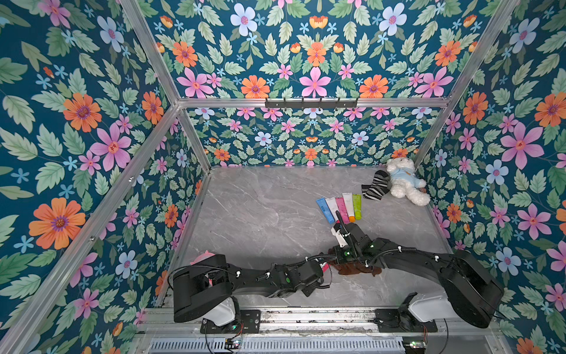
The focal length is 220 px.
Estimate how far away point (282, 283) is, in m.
0.595
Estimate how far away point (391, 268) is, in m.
0.596
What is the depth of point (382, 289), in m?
0.822
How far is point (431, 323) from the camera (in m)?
0.743
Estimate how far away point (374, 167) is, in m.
1.260
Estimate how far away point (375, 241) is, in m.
0.681
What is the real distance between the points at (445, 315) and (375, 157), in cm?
83.5
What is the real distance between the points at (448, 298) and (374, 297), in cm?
39.3
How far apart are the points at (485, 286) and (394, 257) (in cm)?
18.3
